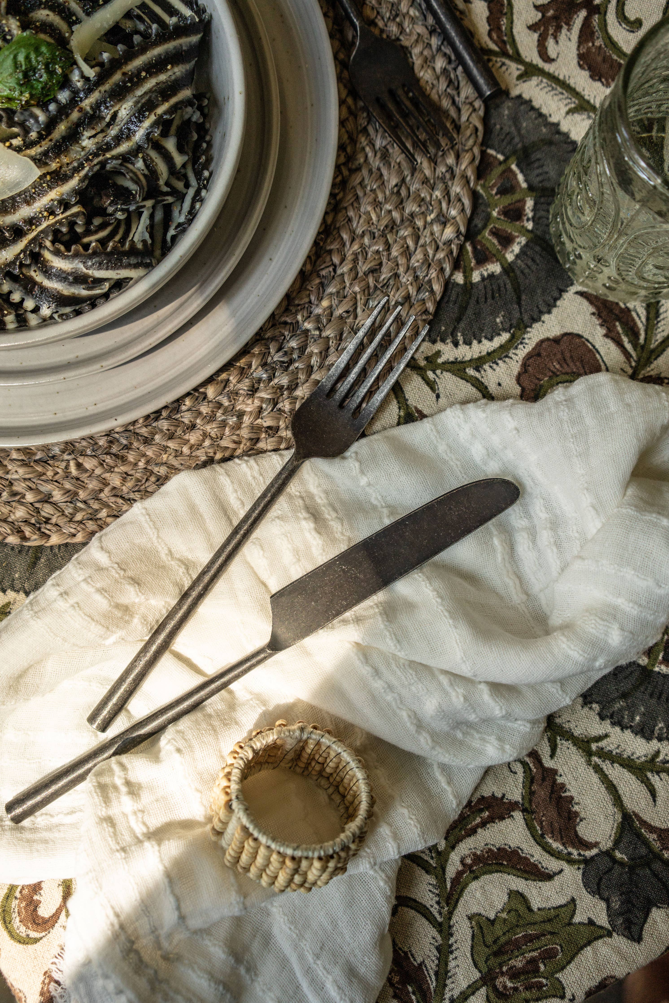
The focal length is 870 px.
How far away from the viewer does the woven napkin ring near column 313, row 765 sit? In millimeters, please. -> about 327 mm
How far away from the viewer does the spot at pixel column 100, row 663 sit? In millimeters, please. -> about 346 mm
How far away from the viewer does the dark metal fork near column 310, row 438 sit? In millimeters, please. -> about 345 mm
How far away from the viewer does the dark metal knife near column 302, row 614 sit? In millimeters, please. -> about 327 mm
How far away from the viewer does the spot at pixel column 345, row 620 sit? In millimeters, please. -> about 335 mm
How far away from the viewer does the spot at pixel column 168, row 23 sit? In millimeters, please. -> about 281 mm
